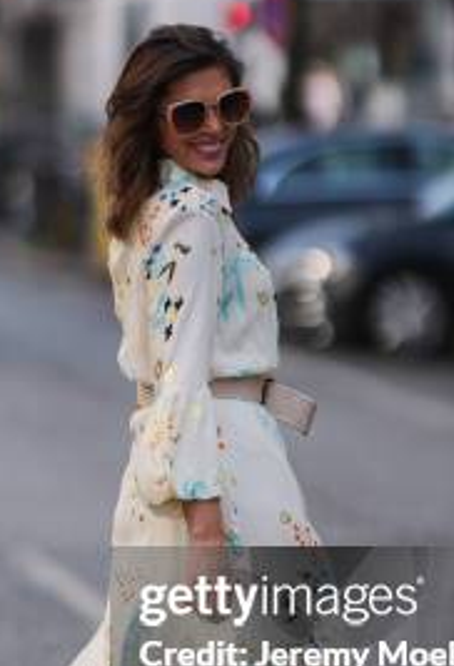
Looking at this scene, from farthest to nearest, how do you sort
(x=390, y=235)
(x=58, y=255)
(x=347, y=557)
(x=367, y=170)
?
(x=58, y=255) → (x=367, y=170) → (x=390, y=235) → (x=347, y=557)

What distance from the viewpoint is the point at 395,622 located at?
15.8ft

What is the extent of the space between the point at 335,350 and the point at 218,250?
16104 mm

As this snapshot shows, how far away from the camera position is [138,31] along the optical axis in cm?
6295

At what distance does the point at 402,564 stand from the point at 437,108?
50785 mm

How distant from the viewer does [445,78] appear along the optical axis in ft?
200

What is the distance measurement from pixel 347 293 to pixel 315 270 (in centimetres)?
54

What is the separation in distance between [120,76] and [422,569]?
94cm

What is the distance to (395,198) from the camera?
23784 millimetres

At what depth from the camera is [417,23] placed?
6272 cm

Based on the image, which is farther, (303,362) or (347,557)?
(303,362)

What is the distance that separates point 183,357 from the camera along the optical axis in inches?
186

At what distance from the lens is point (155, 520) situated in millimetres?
4828

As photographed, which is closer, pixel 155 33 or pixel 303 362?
pixel 155 33

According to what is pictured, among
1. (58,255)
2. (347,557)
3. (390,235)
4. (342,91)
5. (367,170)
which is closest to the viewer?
(347,557)

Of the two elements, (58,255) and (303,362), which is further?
(58,255)

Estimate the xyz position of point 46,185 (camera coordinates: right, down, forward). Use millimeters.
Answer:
(-2064, -1679, 33733)

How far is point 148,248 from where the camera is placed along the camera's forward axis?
189 inches

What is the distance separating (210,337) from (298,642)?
20.6 inches

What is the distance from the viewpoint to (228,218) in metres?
4.89

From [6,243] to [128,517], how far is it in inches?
1242

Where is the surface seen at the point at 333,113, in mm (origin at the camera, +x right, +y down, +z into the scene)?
(1513, -3132, 42200)

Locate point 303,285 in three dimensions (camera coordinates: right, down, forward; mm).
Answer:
(535, -334, 20804)
